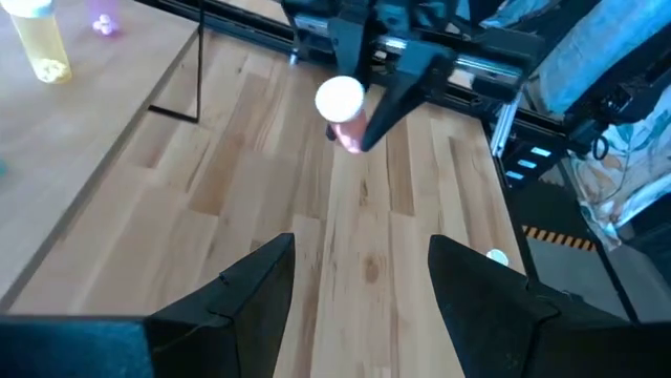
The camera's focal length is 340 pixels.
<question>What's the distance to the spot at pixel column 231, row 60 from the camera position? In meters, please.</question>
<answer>It's roughly 0.576 meters from the lens.</answer>
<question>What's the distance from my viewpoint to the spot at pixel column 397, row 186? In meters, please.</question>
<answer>The depth is 0.525 meters.</answer>
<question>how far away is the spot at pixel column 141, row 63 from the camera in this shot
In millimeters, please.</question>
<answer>303 millimeters from the camera.</answer>
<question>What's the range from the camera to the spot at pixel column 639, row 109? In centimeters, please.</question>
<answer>Roughly 65.9 centimeters from the viewpoint.</answer>
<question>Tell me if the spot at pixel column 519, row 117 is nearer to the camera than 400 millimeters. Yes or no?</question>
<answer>No.</answer>
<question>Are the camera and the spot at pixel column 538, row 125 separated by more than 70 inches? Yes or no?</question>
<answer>No.</answer>
